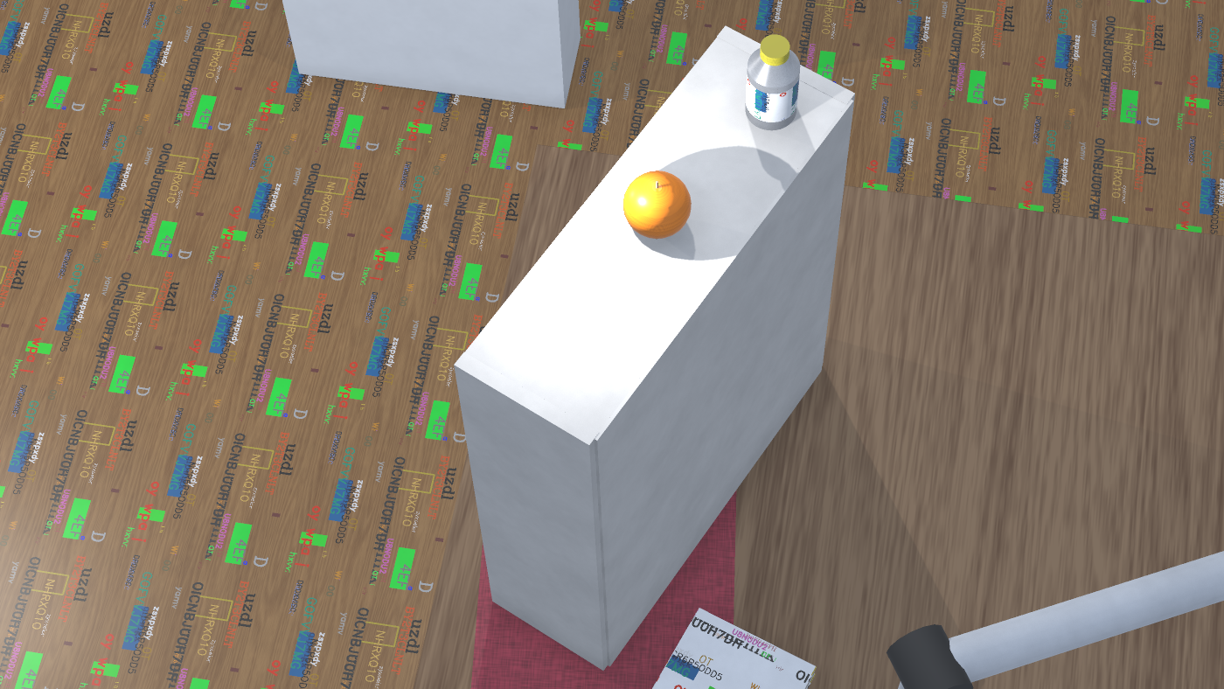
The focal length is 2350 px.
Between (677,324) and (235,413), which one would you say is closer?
(677,324)

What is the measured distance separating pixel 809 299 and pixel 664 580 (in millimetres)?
384

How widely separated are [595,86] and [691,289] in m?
1.868

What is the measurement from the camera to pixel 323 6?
4026 millimetres

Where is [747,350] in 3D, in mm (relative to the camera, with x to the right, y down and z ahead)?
(152, 6, 2625)

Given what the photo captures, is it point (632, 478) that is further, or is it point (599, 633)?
point (599, 633)

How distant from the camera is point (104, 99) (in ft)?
13.789

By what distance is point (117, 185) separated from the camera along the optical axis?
411.1cm

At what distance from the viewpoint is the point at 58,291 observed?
4007mm

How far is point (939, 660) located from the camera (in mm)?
2244

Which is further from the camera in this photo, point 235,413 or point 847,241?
point 235,413

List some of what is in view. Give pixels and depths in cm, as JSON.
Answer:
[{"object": "bottle", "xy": [772, 84], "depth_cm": 240.0}]

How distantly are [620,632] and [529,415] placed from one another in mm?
529

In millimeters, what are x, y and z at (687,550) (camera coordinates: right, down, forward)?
(92, 250, 2858)

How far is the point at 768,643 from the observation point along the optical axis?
2796 millimetres

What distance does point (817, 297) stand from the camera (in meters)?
2.787

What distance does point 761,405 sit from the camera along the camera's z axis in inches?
110.81

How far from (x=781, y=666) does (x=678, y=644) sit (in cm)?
12.5
